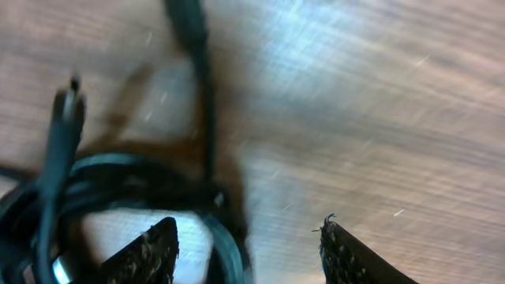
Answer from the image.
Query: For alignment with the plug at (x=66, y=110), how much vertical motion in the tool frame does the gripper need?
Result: 1.5 inches up
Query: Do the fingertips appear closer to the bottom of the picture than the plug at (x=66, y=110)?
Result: yes
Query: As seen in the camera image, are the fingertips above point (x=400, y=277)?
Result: yes
